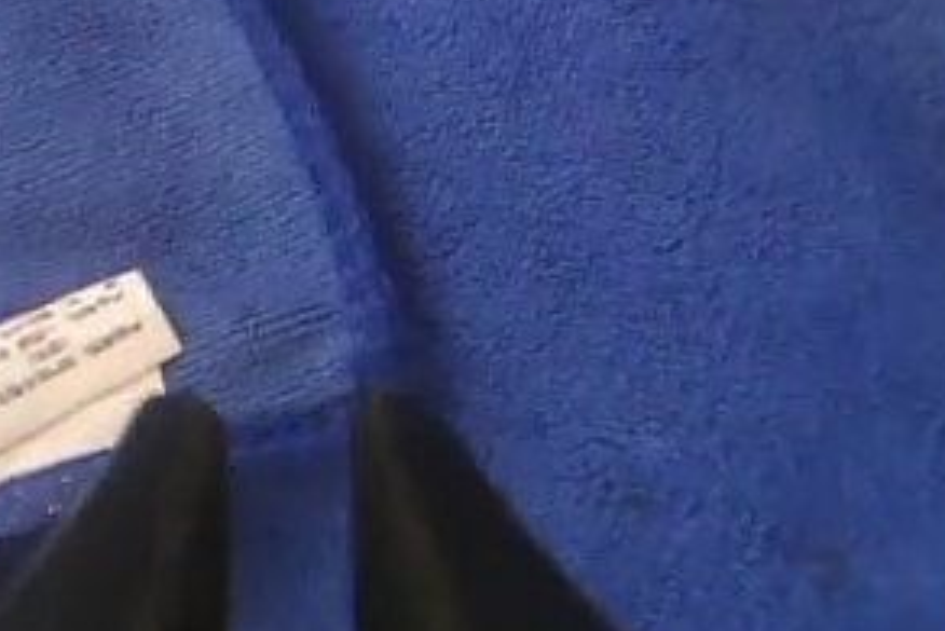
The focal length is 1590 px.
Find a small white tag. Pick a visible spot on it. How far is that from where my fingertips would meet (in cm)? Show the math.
Where the fingertips would meet: at (285, 508), depth ≈ 12.0 cm
Small white tag: at (50, 383), depth ≈ 17.7 cm
Forward = object depth - fingertip depth = 17.7 - 12.0 = 5.7 cm
Right of the fingertips ≈ -2.5 cm
Down from the fingertips ≈ 0.1 cm
Straight-line distance = √(forward² + right² + down²) = √(5.7² + (-2.5)² + 0.1²) = 6.2 cm
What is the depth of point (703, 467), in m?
0.162
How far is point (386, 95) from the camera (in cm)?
18.5
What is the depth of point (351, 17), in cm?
18.9
